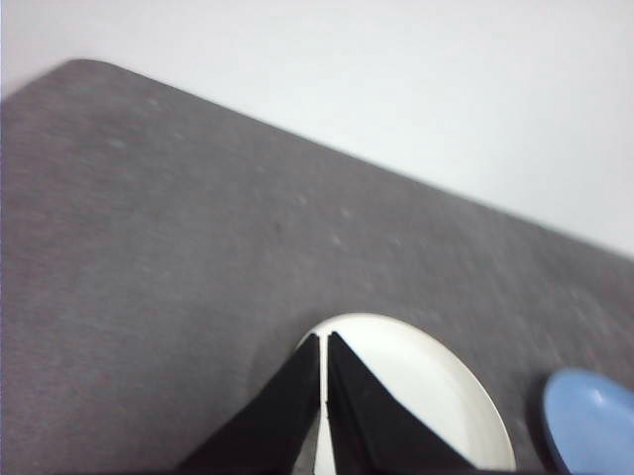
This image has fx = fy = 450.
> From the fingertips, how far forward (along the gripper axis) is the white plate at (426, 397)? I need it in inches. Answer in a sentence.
Measured along the approach axis, the fingertips are short of the white plate at (426, 397) by 9.3 inches.
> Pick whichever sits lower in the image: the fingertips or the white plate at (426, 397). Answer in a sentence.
In the image, the white plate at (426, 397) appears lower than the fingertips.
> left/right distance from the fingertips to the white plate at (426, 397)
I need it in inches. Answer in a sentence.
The side-to-side move that centers the gripper on the white plate at (426, 397) is 3.7 inches right.
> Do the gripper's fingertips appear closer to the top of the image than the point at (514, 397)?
Yes.
